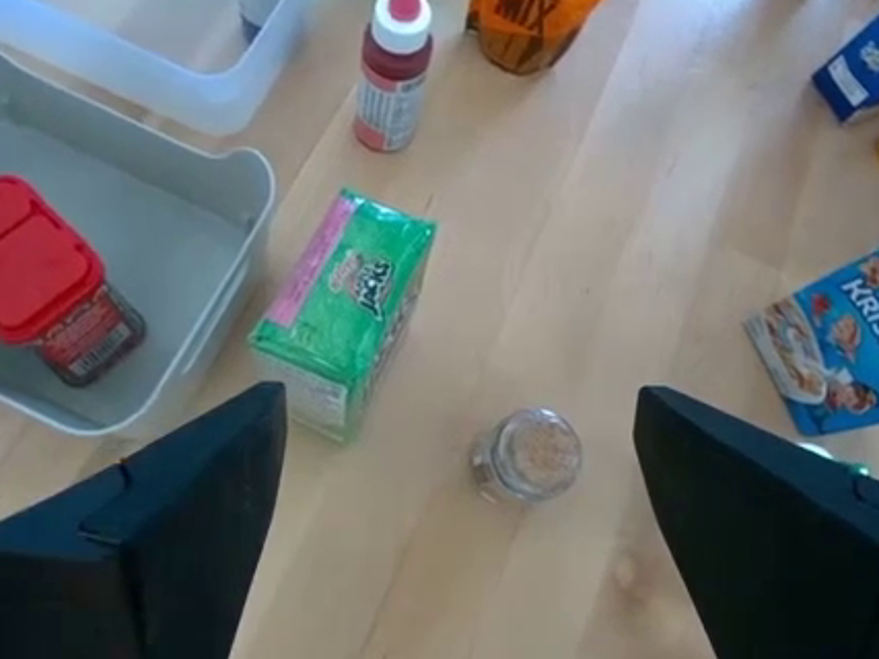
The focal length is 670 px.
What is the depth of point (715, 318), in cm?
38.4
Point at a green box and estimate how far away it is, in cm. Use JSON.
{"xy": [330, 330], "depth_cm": 22.4}
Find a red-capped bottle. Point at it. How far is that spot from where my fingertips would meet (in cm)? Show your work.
Where the fingertips would meet: at (459, 413), depth: about 11.0 cm
Red-capped bottle: at (398, 36), depth: about 30.7 cm
Forward = object depth - fingertip depth = 30.7 - 11.0 = 19.7 cm
Right of the fingertips: about -1.0 cm
Down from the fingertips: about -14.0 cm
Total distance = sqrt(forward^2 + right^2 + down^2) = sqrt(19.7^2 + (-1.0)^2 + (-14.0)^2) = 24.2 cm
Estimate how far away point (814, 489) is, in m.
0.069
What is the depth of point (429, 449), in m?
0.338
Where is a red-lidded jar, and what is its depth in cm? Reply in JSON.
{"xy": [9, 256], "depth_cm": 25.6}
